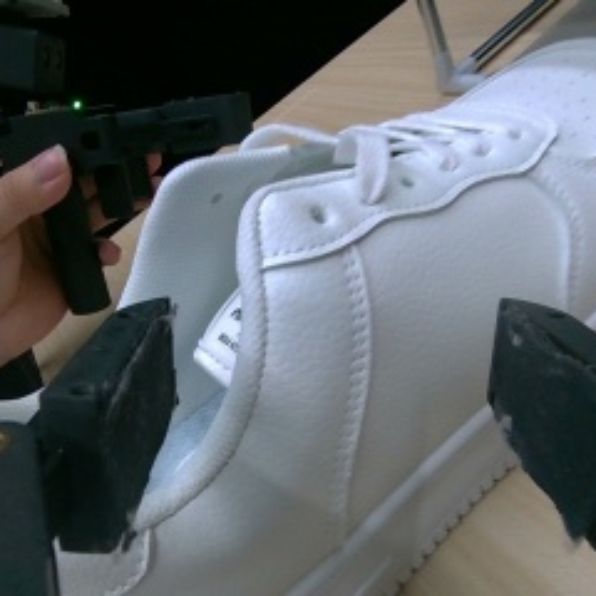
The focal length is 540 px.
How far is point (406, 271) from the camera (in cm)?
11.9
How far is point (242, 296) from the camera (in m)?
0.109
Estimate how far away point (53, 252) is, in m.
0.290
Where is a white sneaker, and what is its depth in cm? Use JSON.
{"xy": [520, 192], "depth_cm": 14.4}
